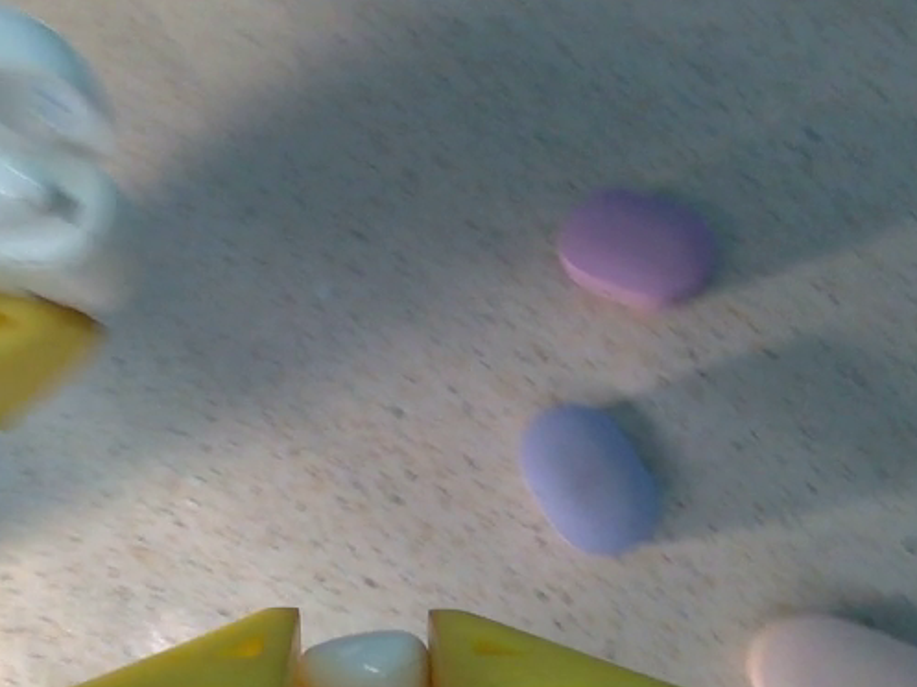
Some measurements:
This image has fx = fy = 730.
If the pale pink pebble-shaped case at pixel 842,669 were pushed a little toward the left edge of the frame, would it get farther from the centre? No
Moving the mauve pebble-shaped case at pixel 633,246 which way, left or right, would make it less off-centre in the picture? Left
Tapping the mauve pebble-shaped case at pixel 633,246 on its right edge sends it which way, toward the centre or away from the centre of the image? Toward the centre
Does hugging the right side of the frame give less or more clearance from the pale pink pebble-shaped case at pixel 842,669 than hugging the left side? Less
